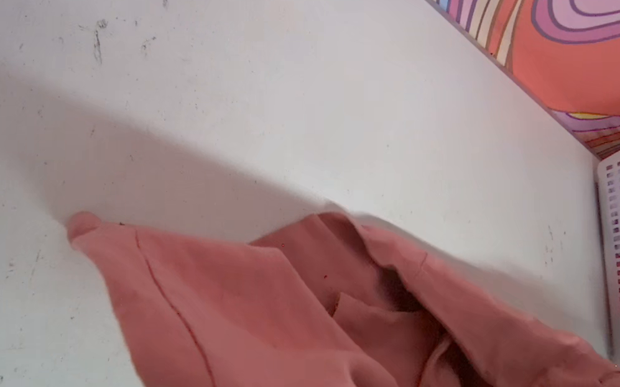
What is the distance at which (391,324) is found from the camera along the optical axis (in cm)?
29.2

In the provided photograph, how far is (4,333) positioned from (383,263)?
0.23 meters

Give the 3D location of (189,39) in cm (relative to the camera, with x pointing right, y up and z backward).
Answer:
(-7.4, 8.7, -25.4)

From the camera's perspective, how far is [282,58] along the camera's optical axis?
300mm

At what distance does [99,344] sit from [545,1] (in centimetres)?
52.7

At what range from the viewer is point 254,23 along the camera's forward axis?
291 mm

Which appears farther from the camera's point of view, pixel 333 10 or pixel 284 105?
pixel 333 10

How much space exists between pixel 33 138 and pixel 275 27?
17.8cm

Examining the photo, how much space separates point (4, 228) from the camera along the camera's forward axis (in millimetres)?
169

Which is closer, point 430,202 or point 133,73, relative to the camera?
point 133,73

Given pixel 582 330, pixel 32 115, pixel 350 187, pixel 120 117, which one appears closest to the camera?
pixel 32 115

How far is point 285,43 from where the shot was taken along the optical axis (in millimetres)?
305

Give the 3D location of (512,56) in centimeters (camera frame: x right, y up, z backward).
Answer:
(24.3, 15.4, -55.5)

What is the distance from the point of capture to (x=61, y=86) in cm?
19.9

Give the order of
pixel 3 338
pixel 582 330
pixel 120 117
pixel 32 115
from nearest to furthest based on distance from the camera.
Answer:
pixel 3 338
pixel 32 115
pixel 120 117
pixel 582 330

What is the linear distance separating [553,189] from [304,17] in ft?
1.27

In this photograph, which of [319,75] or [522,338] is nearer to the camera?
[522,338]

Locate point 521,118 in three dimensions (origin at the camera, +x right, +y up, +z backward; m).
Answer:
(0.243, 0.079, -0.525)

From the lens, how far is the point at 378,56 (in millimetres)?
374

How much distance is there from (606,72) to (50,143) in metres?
0.63

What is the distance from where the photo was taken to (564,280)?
1.683 ft

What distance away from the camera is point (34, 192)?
0.591 ft

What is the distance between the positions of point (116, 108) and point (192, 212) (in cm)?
6.5
